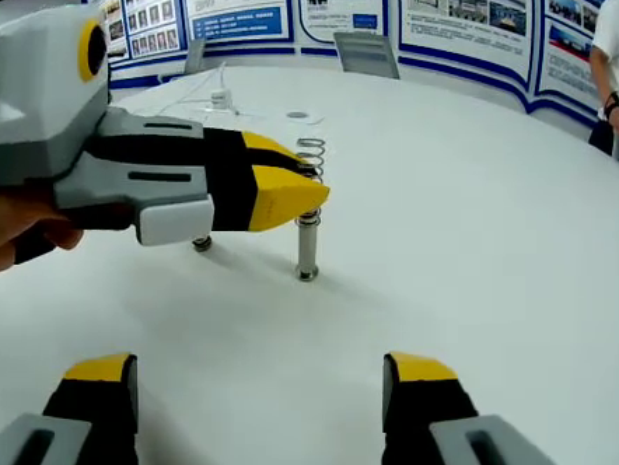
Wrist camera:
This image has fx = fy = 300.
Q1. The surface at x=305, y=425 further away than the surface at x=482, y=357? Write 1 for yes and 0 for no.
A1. 0

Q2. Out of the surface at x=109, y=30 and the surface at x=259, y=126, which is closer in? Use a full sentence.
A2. Of the surface at x=109, y=30 and the surface at x=259, y=126, the camera is closer to the surface at x=259, y=126.

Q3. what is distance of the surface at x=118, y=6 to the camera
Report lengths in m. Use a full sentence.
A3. From the lens, the surface at x=118, y=6 is about 2.297m away.

